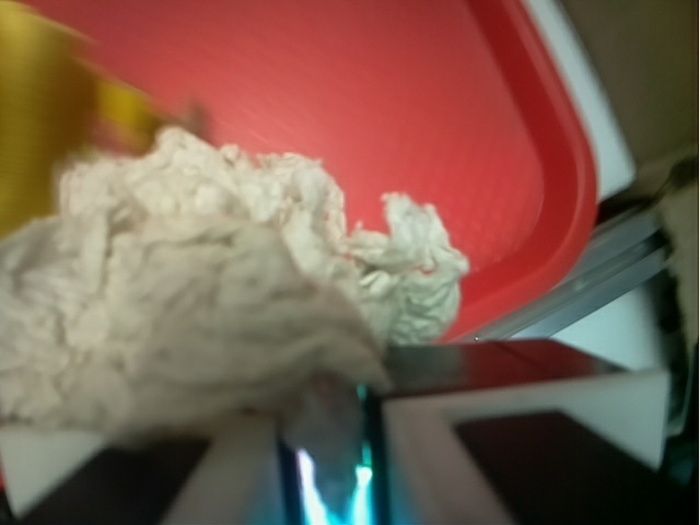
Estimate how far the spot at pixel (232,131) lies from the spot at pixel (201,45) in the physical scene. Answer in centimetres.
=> Looks like 4.7 cm.
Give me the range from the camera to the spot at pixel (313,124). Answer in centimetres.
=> The spot at pixel (313,124) sits about 17.4 cm away.
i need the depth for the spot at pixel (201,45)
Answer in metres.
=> Approximately 0.169 m.
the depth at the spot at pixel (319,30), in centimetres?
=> Somewhere near 17.6 cm.
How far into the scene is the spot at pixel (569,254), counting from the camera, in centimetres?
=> Roughly 17.2 cm from the viewpoint.
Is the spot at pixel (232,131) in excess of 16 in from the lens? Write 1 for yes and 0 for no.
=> 0
